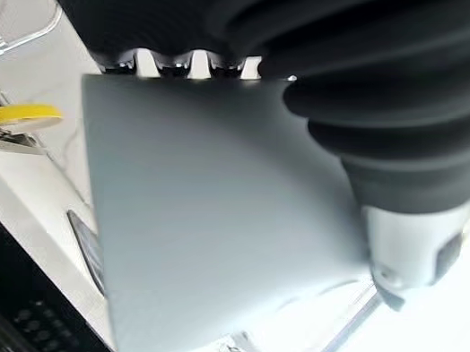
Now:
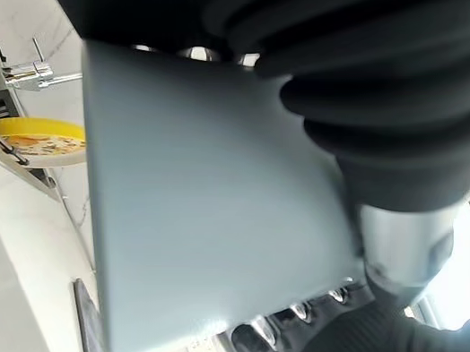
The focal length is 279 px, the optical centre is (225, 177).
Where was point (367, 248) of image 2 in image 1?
on the gripper
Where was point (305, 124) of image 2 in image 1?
on the gripper
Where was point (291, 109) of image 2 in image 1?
on the gripper
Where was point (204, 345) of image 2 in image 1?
hidden
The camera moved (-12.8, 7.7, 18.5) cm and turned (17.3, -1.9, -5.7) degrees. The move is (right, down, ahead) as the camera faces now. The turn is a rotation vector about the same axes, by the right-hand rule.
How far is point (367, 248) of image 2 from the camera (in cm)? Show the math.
In image 1: it moves with the camera, so can't triangulate
Depth by eye ≈ 8.8 cm
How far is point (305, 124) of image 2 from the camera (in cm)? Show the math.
In image 1: it moves with the camera, so can't triangulate
Depth by eye ≈ 7.5 cm
